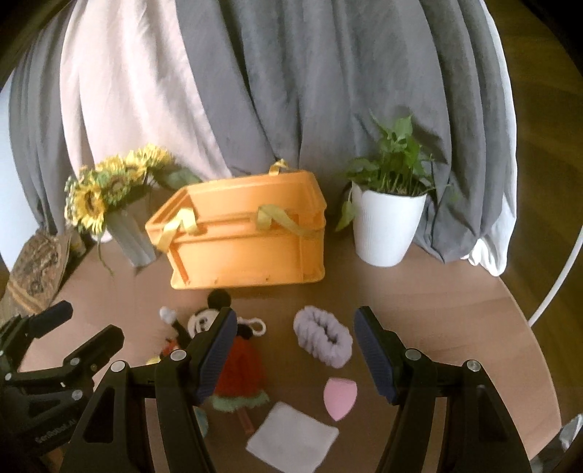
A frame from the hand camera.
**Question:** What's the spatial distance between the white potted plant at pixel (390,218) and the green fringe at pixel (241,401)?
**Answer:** 13.0 inches

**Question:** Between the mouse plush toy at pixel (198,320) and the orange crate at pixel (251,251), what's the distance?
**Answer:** 5.3 inches

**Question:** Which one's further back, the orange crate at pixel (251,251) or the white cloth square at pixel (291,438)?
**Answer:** the orange crate

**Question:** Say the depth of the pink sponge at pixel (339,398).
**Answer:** 7.8 inches

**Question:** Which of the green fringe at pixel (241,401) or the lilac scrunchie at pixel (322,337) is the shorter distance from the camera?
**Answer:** the green fringe

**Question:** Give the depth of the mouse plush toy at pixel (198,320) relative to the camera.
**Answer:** 10.4 inches

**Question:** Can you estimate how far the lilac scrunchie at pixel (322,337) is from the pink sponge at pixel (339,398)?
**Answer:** 3.0 inches

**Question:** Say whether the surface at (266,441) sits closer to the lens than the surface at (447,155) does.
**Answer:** yes

